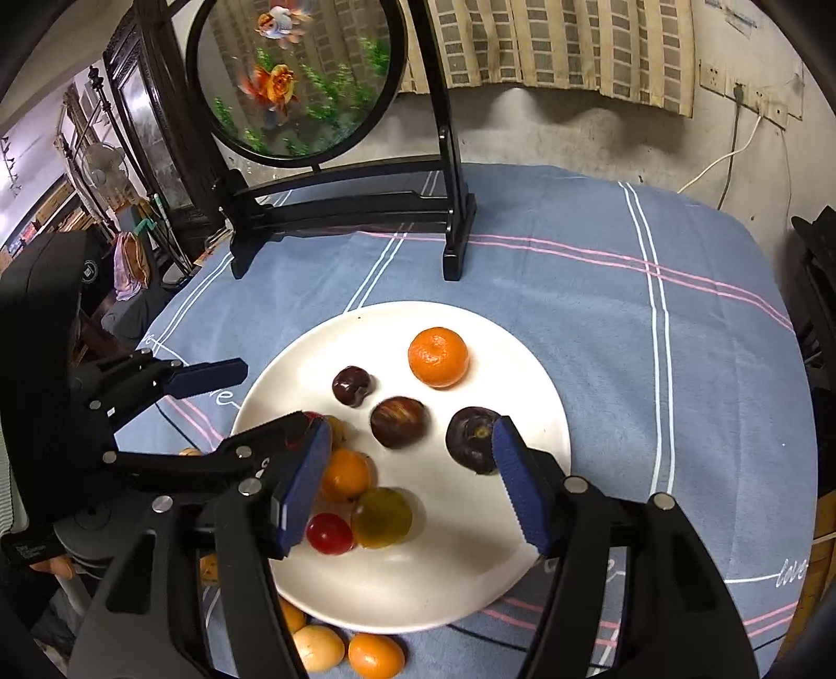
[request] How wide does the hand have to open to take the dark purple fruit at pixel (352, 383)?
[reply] 28 mm
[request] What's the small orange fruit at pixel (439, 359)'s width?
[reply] 43 mm
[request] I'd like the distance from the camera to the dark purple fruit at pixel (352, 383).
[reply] 246 mm
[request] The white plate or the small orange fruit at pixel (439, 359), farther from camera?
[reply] the small orange fruit
